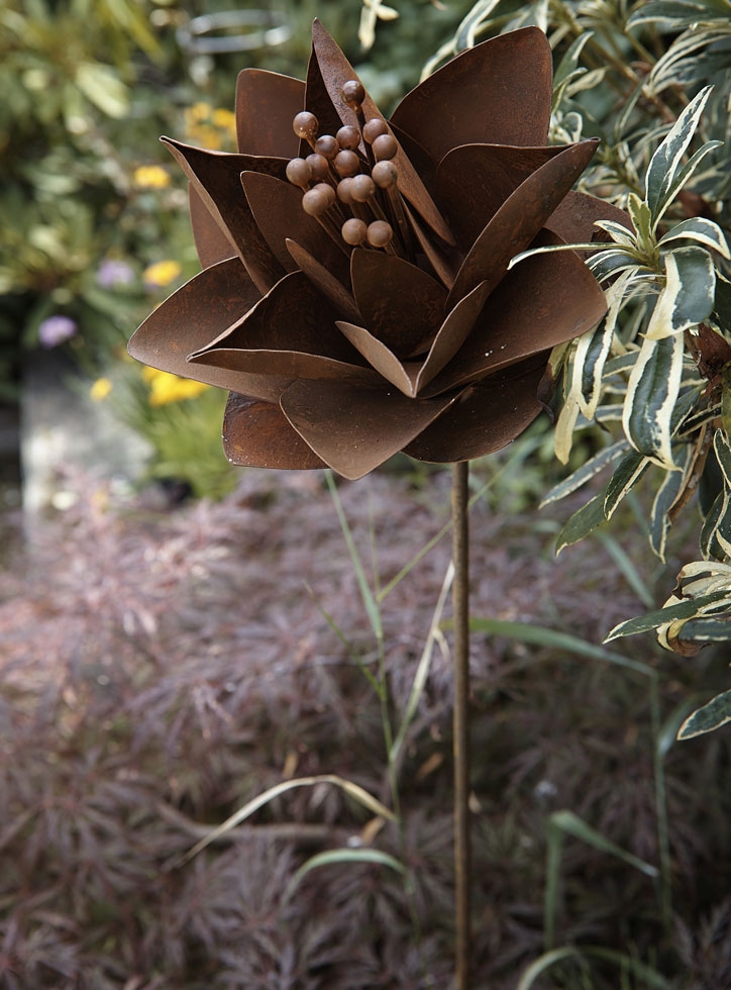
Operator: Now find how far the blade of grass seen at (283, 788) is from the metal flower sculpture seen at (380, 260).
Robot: approximately 0.428 meters
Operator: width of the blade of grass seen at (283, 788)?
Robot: approximately 0.007 meters
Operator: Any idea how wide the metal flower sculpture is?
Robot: approximately 0.233 meters
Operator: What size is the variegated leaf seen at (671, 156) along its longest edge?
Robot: approximately 0.080 meters
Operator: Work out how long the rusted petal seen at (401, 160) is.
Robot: approximately 0.135 meters
